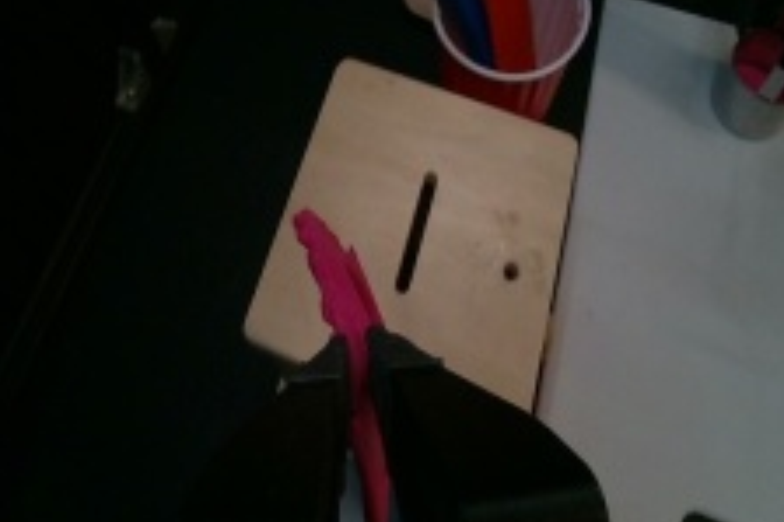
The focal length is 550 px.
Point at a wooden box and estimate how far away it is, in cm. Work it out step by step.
Pixel: (425, 243)
Edge pixels: (288, 202), (559, 259)
Size in the image = sqrt((559 - 288)^2 + (259 - 202)^2) = 277 px
True size ≈ 15.5 cm
Depth = focal length * true size / size in the image = 550 * 15.5 / 277 = 30.8 cm
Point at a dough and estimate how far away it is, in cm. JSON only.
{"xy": [337, 313], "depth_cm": 14.5}
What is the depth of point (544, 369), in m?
0.39
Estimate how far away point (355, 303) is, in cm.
14.6
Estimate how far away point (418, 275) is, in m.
0.30
